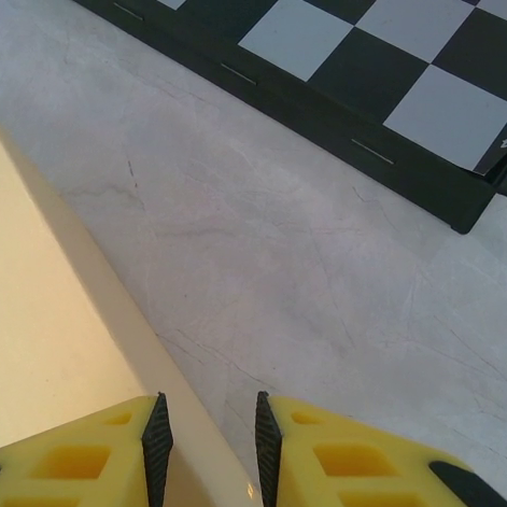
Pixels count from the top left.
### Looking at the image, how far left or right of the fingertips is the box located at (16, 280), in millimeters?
left 51

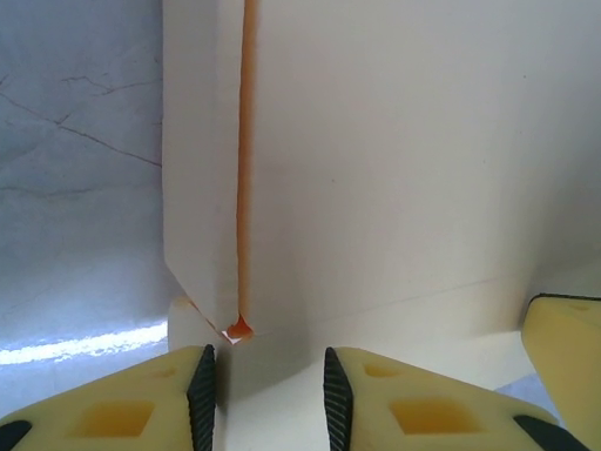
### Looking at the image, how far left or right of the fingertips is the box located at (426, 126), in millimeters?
right 35

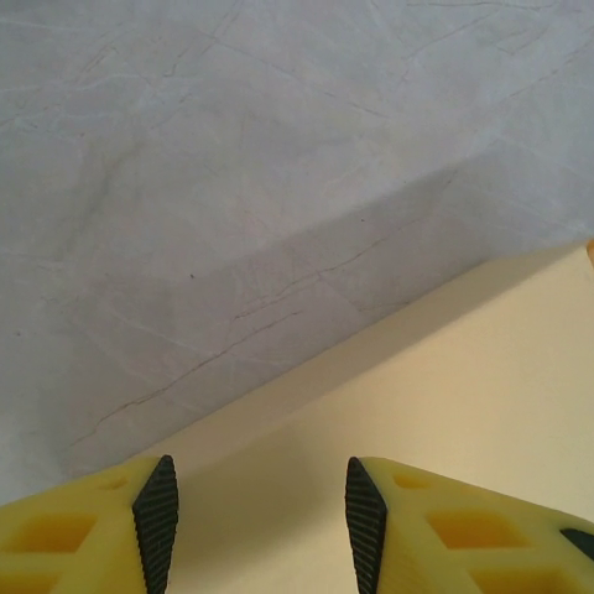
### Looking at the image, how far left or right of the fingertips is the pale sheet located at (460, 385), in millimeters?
right 46

